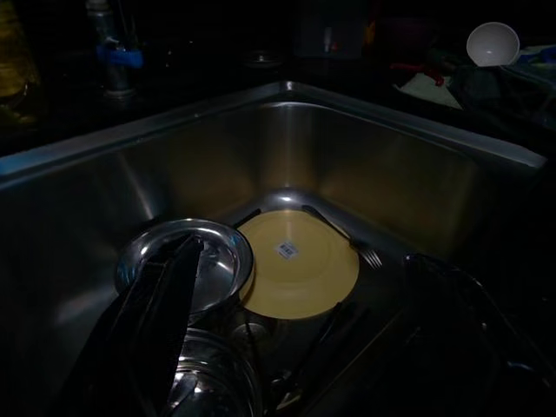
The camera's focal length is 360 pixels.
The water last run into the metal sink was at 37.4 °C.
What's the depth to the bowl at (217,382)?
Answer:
About 35.2 centimetres
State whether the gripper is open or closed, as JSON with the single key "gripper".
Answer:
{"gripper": "open"}
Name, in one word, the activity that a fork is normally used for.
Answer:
Eating
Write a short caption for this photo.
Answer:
Dishes in a dimly lit sink
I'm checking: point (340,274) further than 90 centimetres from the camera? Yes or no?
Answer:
No
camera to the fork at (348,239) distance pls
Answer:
About 54.3 centimetres
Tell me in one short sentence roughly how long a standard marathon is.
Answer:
A standard marathon is about 42.2 kilometres long.
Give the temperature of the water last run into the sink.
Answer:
37.4 °C
